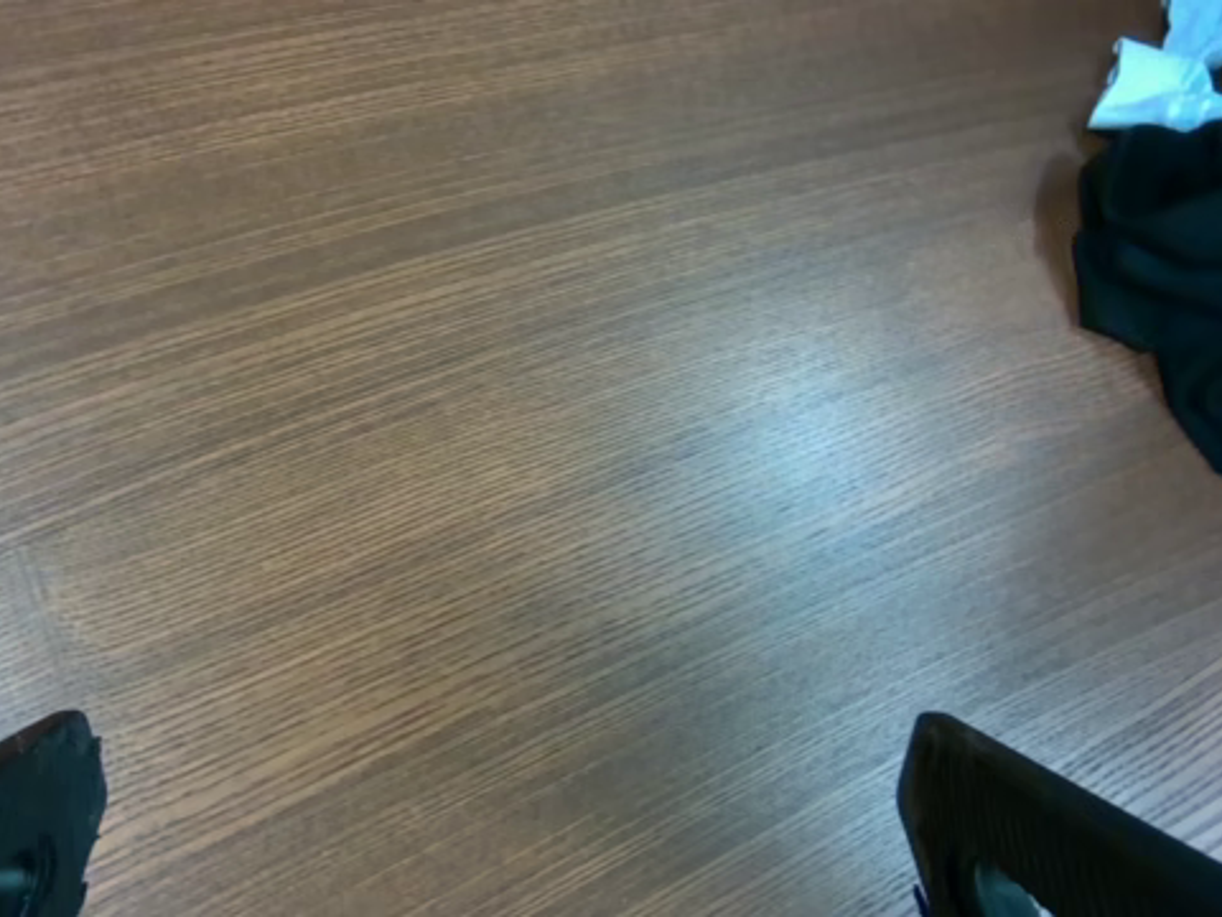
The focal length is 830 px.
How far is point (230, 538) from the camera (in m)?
0.257
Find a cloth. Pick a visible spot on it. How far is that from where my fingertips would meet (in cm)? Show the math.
Where the fingertips would meet: pixel (499, 753), depth ≈ 9.5 cm
Cloth: pixel (1200, 238), depth ≈ 34.9 cm
Ahead = object depth - fingertip depth = 34.9 - 9.5 = 25.4 cm
Right of the fingertips ≈ 29.7 cm
Down from the fingertips ≈ -12.9 cm
Straight-line distance = √(ahead² + right² + down²) = √(25.4² + 29.7² + (-12.9)²) = 41.2 cm
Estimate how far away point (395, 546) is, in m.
0.271
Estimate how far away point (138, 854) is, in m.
0.235
